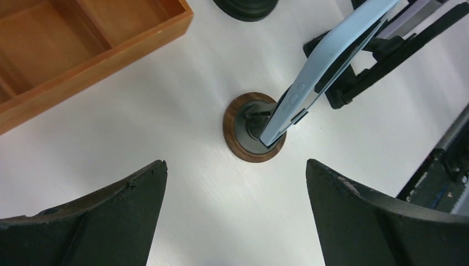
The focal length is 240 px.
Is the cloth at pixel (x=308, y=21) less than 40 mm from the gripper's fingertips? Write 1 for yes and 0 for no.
No cloth visible
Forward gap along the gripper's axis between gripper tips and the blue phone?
Roughly 23 mm
